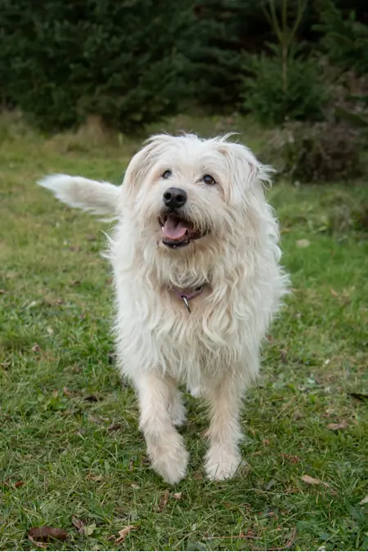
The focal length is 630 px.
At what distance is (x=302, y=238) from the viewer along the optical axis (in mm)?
6449

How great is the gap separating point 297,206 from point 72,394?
15.5ft

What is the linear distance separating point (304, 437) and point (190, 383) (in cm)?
68

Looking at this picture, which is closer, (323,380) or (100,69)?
(323,380)

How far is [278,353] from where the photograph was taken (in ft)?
13.6

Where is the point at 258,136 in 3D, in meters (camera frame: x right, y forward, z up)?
(1.48, 12.40, 2.76)

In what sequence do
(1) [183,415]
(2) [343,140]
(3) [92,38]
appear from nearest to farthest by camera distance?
(1) [183,415]
(2) [343,140]
(3) [92,38]

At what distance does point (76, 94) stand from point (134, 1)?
1914mm

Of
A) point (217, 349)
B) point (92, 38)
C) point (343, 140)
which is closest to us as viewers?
point (217, 349)

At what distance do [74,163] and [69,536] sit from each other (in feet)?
27.6

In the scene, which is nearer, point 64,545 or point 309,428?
point 64,545

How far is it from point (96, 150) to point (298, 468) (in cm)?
926

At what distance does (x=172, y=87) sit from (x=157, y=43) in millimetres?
979

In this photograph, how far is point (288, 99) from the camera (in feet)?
32.1

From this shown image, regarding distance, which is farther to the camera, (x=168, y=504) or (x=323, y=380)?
(x=323, y=380)

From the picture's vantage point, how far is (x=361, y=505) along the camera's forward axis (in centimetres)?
263

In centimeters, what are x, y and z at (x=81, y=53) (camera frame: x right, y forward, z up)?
(-180, 1096, 390)

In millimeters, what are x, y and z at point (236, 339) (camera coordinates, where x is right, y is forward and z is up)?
(246, 2912, -297)

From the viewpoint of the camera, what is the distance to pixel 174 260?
111 inches

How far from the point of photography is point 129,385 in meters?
3.65

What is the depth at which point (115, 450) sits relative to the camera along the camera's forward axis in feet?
9.94

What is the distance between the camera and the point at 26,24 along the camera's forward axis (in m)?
11.4

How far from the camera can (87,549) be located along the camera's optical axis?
7.70 feet
